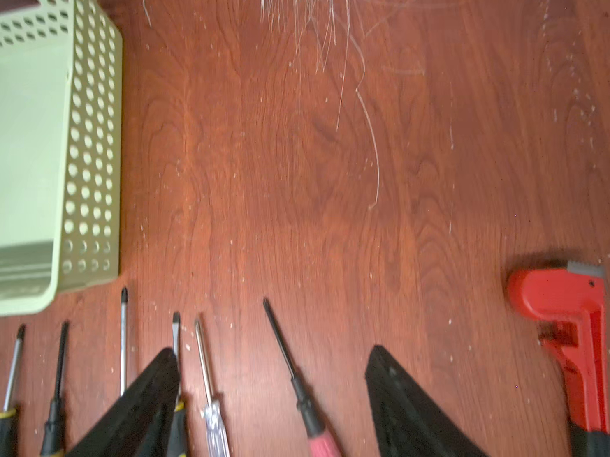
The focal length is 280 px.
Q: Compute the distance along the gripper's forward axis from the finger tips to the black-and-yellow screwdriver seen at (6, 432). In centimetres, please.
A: In the gripper's forward direction, the gap from the tips to the black-and-yellow screwdriver seen at (6, 432) measures 8.3 cm.
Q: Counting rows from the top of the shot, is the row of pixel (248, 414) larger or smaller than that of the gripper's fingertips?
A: The row number is larger for pixel (248, 414).
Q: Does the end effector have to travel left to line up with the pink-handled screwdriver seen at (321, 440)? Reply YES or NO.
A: NO.
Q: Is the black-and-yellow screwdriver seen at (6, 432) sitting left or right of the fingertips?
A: Relative to the end effector, the black-and-yellow screwdriver seen at (6, 432) falls on the left.
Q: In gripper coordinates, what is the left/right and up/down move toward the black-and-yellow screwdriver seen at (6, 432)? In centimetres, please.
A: The in-plane displacement from the gripper axis to the black-and-yellow screwdriver seen at (6, 432) amounts to 26.2 cm to the left and 21.0 cm down.
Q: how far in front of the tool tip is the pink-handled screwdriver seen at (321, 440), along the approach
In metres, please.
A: Looking down the gripper's axis, the fingertips are behind the pink-handled screwdriver seen at (321, 440) by 0.061 m.
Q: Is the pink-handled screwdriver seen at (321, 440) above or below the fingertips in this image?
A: In the image, the pink-handled screwdriver seen at (321, 440) is below the fingertips.
